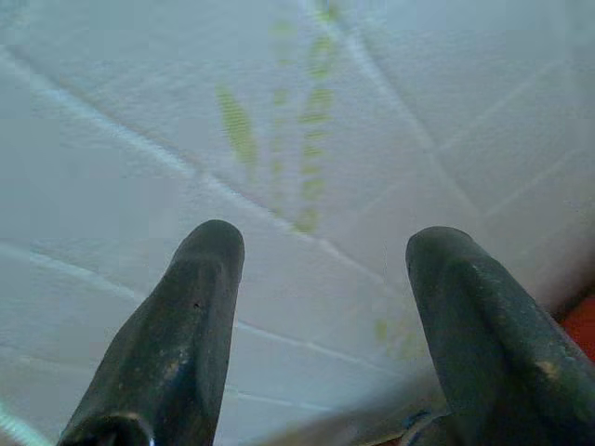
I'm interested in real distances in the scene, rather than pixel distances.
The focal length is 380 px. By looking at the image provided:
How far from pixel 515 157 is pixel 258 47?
200 millimetres

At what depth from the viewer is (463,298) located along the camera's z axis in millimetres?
69

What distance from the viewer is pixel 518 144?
25.6cm

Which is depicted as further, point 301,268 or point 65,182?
point 301,268

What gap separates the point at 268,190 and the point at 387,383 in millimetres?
396

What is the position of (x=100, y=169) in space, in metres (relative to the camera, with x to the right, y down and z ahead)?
(-0.103, -0.029, 0.196)

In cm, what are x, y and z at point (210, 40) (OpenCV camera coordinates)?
(-3.9, -8.3, 16.6)

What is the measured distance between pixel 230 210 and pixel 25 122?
4.40 inches

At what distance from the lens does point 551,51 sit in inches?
8.37

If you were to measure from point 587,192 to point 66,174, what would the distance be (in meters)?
0.390

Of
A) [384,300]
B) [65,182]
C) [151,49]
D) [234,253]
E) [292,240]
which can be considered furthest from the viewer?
[384,300]

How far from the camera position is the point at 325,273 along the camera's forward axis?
0.988 feet

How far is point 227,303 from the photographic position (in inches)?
3.20

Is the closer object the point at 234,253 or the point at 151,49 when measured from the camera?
the point at 234,253

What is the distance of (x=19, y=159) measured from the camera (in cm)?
18.2

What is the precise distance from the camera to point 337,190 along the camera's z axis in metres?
0.244

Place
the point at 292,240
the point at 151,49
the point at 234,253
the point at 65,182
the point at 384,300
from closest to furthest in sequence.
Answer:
the point at 234,253, the point at 151,49, the point at 65,182, the point at 292,240, the point at 384,300

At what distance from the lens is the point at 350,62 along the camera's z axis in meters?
0.189

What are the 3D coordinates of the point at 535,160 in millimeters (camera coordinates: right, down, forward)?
(176, -47, 272)

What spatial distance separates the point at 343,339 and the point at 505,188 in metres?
0.212

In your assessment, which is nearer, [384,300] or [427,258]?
[427,258]

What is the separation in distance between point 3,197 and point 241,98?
134 mm

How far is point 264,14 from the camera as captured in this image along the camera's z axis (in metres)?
0.164
